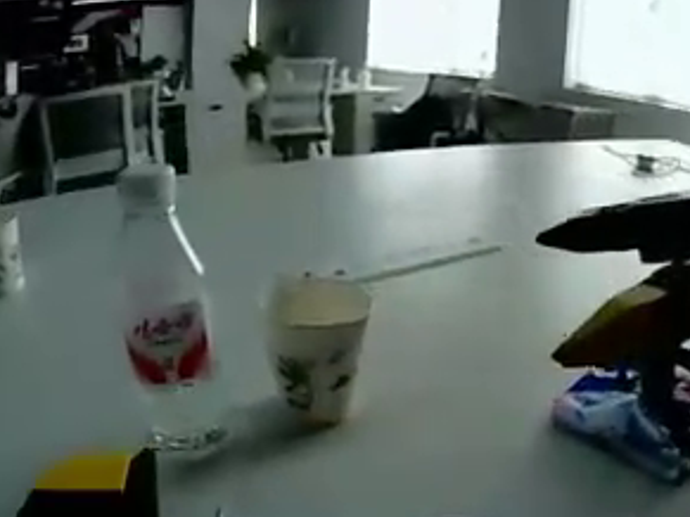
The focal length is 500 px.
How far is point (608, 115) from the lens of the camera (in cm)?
228.5

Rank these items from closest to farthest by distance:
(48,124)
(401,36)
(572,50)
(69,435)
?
(69,435) < (48,124) < (572,50) < (401,36)

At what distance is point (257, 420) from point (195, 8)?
565.0cm

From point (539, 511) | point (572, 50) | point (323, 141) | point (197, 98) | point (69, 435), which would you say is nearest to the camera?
point (539, 511)

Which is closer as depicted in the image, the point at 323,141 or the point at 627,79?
the point at 627,79

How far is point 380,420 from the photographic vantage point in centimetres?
32.9

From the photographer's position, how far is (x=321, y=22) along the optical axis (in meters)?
4.927

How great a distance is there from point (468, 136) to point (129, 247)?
9.105ft

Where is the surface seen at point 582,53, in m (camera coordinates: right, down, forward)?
(1.354, -1.207, 2.534)

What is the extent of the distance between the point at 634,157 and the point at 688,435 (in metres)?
1.290

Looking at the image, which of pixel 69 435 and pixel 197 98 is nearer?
pixel 69 435

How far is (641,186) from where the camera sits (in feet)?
3.154

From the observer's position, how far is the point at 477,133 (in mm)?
2860

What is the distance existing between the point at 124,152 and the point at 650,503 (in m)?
2.293

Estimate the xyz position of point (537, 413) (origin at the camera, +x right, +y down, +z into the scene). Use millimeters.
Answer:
(133, 112, 326)

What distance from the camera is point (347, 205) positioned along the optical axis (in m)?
0.787

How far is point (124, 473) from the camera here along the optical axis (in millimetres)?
91

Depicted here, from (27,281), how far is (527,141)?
8.457 ft

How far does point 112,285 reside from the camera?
519 mm

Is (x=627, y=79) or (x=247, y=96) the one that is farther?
(x=247, y=96)

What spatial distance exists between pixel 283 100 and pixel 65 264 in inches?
109.75

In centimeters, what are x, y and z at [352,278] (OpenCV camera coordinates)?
(0.8, 2.1, 53.7)

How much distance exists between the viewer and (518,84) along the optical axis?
9.786ft
